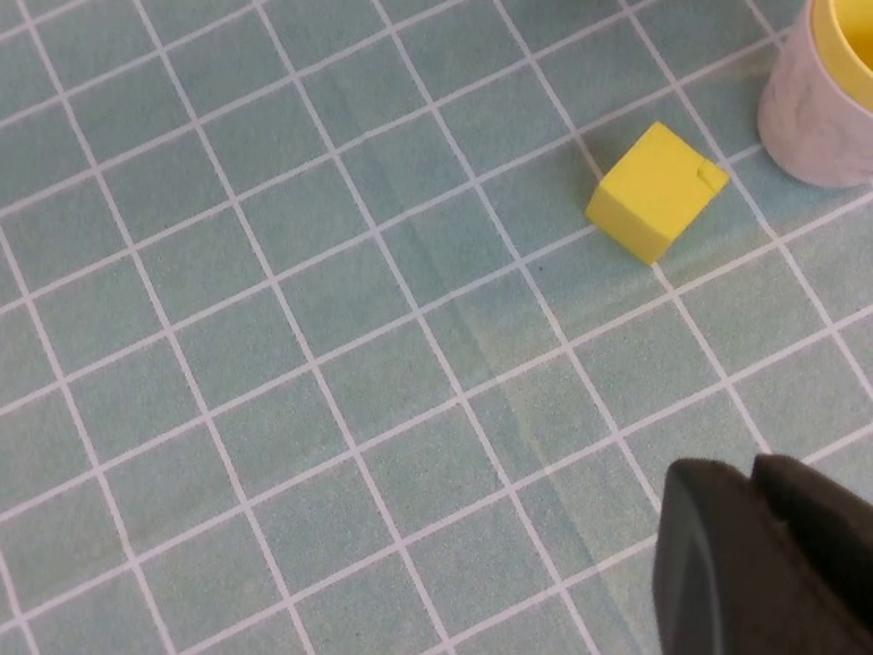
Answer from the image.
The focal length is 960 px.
Q: If the yellow block located at (x=663, y=184) should be pushed toward the pink cup, do the fingers go on its right or left side in the camera image?
A: left
Q: Suppose the pink cup gets packed so it sits right over the yellow block located at (x=663, y=184). In the photo, does the pink cup move right or left?
A: left
